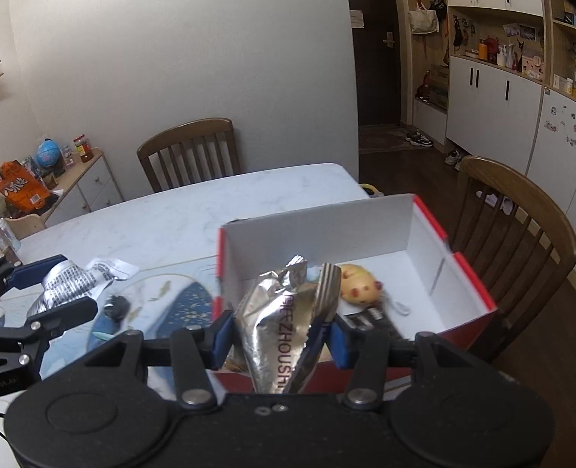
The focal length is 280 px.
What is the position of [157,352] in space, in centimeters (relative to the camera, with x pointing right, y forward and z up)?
(-4.4, 8.2, -4.0)

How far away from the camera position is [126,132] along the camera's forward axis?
1136mm

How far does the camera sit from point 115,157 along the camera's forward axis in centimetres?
119.7

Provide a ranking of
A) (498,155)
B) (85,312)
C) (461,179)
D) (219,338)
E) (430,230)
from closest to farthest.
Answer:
1. (219,338)
2. (85,312)
3. (430,230)
4. (461,179)
5. (498,155)

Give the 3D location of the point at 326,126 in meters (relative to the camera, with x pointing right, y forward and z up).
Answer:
(0.192, 1.305, 0.528)

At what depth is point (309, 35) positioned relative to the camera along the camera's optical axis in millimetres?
1013

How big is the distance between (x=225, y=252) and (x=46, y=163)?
1.319 m

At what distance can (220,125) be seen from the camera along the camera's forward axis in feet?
3.790

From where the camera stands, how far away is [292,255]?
0.413m

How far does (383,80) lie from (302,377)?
3208 mm

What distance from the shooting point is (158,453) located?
0.035m

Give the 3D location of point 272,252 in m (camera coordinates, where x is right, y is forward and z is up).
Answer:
(-0.022, 0.407, -0.027)

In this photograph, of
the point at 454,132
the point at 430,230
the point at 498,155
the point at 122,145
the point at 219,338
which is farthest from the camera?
the point at 454,132

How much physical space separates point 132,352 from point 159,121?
4.385 ft

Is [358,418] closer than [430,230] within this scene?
Yes

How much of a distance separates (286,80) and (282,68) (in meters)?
0.061

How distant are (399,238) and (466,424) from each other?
1.328 ft

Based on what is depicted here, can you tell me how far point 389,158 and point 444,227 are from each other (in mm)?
981

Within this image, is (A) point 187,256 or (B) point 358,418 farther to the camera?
(A) point 187,256

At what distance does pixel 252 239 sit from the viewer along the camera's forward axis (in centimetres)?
38.7

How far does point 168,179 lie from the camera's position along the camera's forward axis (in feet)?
4.053

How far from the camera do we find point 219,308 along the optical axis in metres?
0.259

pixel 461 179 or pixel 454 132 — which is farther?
pixel 454 132
